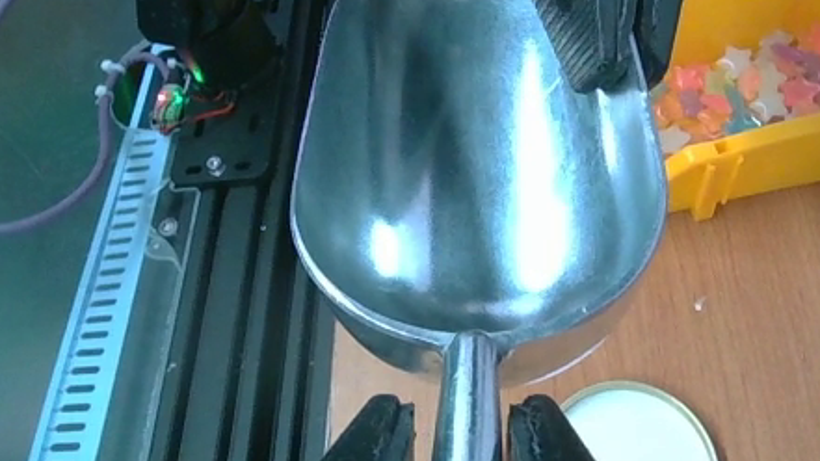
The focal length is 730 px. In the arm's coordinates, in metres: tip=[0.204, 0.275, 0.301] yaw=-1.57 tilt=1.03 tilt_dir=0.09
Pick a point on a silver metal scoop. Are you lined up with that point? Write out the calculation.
Silver metal scoop: at (480, 203)
Going straight down, the gripper lands at: (466, 437)
Gap right in the picture: about 0.001 m
Gap up in the picture: about 0.040 m
Picture right, in the arm's axes = (cos(yaw), sin(yaw)) = (cos(-1.57), sin(-1.57)) = (0.001, -1.000)
Picture up, in the arm's axes = (-sin(yaw), cos(yaw)) = (1.000, 0.001)
Move = gap right * picture right + gap up * picture up = 0.001 * (0.001, -1.000) + 0.040 * (1.000, 0.001) = (0.040, -0.001) m
Goal = tip + move = (0.204, 0.275) + (0.040, -0.001) = (0.244, 0.274) m
Distance to move = sqrt(0.040^2 + (-0.001)^2) = 0.040 m
Lined up (within 0.02 m)? 0.040 >= 0.02, so no
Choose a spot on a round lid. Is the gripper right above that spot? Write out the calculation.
Round lid: at (653, 448)
Going straight down, the gripper lands at: (466, 437)
Gap right in the picture: about 0.053 m
Gap up in the picture: about 0.060 m
Picture right, in the arm's axes = (cos(yaw), sin(yaw)) = (cos(-1.57), sin(-1.57)) = (0.001, -1.000)
Picture up, in the arm's axes = (-sin(yaw), cos(yaw)) = (1.000, 0.001)
Move = gap right * picture right + gap up * picture up = 0.053 * (0.001, -1.000) + 0.060 * (1.000, 0.001) = (0.060, -0.053) m
Goal = tip + move = (0.204, 0.275) + (0.060, -0.053) = (0.264, 0.222) m
Distance to move = sqrt(0.060^2 + (-0.053)^2) = 0.080 m
Lined up (within 0.02 m)? 0.080 >= 0.02, so no
